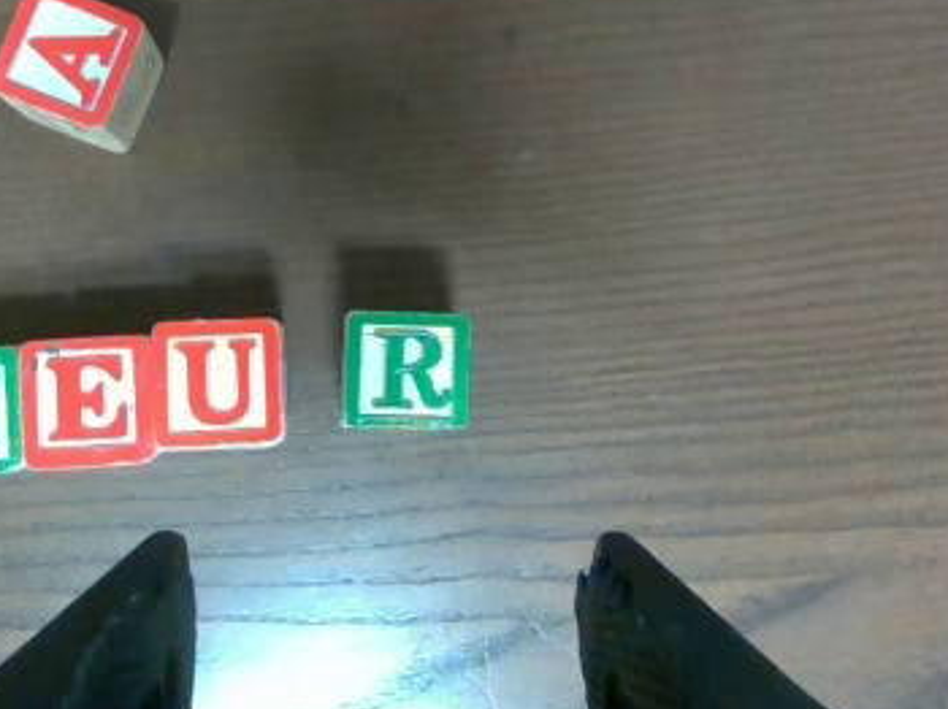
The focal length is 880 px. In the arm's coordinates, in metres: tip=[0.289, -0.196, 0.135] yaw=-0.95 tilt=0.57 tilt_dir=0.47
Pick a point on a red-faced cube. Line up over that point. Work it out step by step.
Red-faced cube: pixel (215, 355)
Where the gripper would land: (325, 454)
Offset right in the image ≈ -0.028 m
Offset up in the image ≈ 0.026 m
Image right, in the arm's axes = (cos(yaw), sin(yaw)) = (cos(-0.95), sin(-0.95)) = (0.582, -0.813)
Image up, in the arm's axes = (-sin(yaw), cos(yaw)) = (0.813, 0.582)
Move = offset right × image right + offset up × image up = -0.028 × (0.582, -0.813) + 0.026 × (0.813, 0.582) = (0.005, 0.038) m
Goal = tip + move = (0.289, -0.196) + (0.005, 0.038) = (0.294, -0.158) m
Distance to move = √(0.005² + 0.038²) = 0.038 m
Already lined up (within 0.02 m)? 0.038 ≥ 0.02, so no
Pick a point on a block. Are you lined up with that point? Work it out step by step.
Block: pixel (77, 74)
Where the gripper would land: (325, 454)
Offset right in the image ≈ -0.063 m
Offset up in the image ≈ 0.093 m
Image right, in the arm's axes = (cos(yaw), sin(yaw)) = (cos(-0.95), sin(-0.95)) = (0.582, -0.813)
Image up, in the arm's axes = (-sin(yaw), cos(yaw)) = (0.813, 0.582)
Move = offset right × image right + offset up × image up = -0.063 × (0.582, -0.813) + 0.093 × (0.813, 0.582) = (0.039, 0.105) m
Goal = tip + move = (0.289, -0.196) + (0.039, 0.105) = (0.328, -0.091) m
Distance to move = √(0.039² + 0.105²) = 0.112 m
Lined up (within 0.02 m)? 0.112 ≥ 0.02, so no
